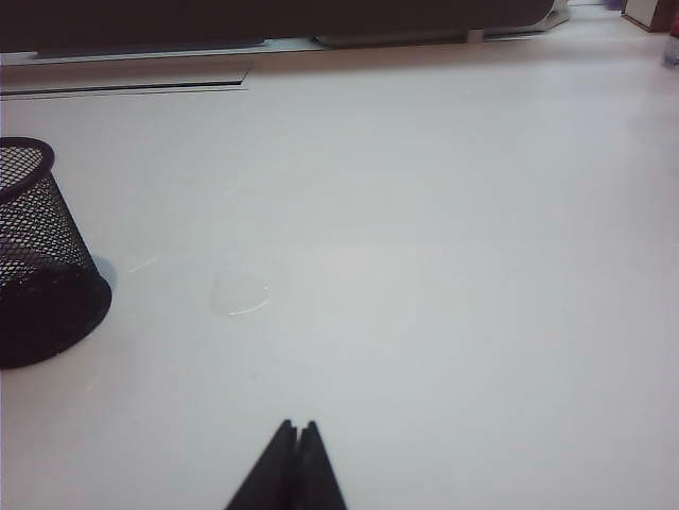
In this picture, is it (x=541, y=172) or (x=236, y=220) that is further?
(x=541, y=172)

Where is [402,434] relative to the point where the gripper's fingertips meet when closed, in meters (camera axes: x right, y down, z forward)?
(0.035, 0.046, 0.128)

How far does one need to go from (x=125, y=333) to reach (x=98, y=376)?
3.1cm

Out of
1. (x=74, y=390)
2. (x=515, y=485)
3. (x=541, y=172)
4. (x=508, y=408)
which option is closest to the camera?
(x=515, y=485)

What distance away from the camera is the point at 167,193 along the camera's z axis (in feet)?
1.353

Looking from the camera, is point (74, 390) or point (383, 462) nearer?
point (383, 462)

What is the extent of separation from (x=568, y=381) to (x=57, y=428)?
0.828 feet

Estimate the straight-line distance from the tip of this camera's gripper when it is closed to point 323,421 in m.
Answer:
0.142

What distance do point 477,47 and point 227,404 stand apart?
0.646 meters

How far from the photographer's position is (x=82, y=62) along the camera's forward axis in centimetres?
73.4

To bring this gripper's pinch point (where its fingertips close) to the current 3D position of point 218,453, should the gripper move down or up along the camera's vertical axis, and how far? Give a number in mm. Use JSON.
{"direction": "down", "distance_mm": 54}

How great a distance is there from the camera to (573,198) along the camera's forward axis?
0.375m

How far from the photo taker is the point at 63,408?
24.5cm

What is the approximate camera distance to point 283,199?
39.6 centimetres

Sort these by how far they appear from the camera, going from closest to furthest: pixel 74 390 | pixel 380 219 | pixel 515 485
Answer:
pixel 515 485
pixel 74 390
pixel 380 219

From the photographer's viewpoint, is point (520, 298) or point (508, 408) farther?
point (520, 298)

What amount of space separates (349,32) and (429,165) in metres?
0.398

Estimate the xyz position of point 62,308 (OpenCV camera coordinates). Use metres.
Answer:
(-0.161, 0.031, 0.275)

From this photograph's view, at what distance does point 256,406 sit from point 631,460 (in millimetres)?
172

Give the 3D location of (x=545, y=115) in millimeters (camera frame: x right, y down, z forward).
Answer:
(208, -143, 503)

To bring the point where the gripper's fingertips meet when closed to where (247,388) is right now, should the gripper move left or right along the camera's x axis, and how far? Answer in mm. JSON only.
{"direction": "left", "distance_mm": 41}

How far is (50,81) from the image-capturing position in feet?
2.202

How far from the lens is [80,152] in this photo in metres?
0.485

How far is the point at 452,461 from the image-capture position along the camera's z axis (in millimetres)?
213

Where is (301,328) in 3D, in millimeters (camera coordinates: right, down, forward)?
(-25, 44, 279)

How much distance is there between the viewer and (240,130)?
1.684ft

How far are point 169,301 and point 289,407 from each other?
0.115 meters
